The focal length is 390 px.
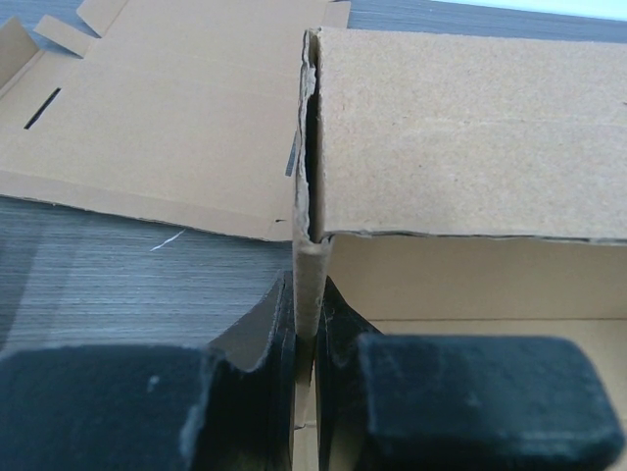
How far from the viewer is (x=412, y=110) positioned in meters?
0.083

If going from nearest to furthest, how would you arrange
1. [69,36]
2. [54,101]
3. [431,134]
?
[431,134] < [54,101] < [69,36]

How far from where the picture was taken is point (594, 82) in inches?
3.55

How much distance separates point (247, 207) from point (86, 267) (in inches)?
4.21

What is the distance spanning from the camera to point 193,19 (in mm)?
369

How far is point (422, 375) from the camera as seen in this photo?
0.033m

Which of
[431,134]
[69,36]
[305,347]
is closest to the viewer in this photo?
[431,134]

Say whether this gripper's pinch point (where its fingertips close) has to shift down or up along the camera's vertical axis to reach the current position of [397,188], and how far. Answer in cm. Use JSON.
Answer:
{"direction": "up", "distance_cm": 2.7}

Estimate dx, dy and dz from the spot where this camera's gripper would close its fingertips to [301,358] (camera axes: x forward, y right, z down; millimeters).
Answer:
(-42, 0, 15)

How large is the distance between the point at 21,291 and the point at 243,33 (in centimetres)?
28.7

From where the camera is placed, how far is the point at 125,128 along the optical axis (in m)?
0.292

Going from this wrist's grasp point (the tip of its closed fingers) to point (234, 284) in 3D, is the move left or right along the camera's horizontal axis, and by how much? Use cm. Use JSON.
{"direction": "left", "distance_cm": 4.7}

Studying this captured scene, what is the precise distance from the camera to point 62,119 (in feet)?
0.945

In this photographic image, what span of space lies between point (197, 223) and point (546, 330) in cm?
22.8

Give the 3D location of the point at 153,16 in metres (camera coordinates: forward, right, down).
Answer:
(0.364, -0.154, -0.211)

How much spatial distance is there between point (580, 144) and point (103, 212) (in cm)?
24.5

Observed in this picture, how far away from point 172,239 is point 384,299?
143 mm

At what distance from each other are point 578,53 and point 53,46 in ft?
1.276

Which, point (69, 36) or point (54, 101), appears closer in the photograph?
point (54, 101)

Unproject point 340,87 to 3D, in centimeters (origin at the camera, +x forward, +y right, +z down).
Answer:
(8.5, 0.6, -3.3)

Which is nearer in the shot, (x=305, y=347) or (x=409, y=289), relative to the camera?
(x=305, y=347)

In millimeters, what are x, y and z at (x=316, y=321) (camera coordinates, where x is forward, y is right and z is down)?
(93, 1, 20)

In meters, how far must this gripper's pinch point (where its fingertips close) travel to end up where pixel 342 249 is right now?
0.021

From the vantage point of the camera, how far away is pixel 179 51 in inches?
13.53

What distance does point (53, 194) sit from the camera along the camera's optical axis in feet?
0.803

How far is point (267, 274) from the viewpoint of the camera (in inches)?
9.79

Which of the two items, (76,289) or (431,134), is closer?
(431,134)
